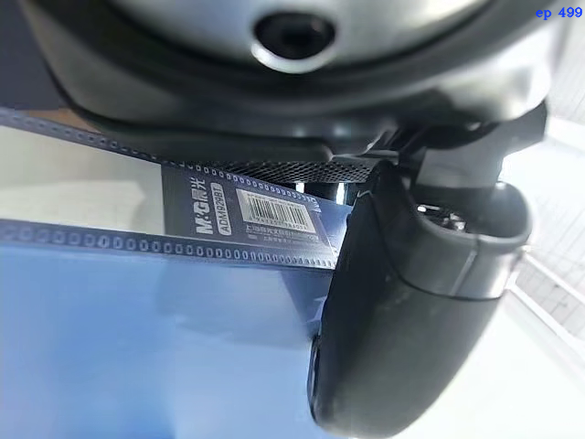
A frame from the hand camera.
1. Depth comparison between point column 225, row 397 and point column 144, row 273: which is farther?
point column 225, row 397
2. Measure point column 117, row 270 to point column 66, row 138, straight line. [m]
0.043
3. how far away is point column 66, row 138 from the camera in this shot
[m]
0.083
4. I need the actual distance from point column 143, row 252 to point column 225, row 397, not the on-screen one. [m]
0.086
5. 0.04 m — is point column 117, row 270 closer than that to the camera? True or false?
False.
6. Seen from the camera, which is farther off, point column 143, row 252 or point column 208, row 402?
point column 208, row 402
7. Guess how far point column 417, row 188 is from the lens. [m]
0.064
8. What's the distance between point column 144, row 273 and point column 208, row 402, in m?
0.079
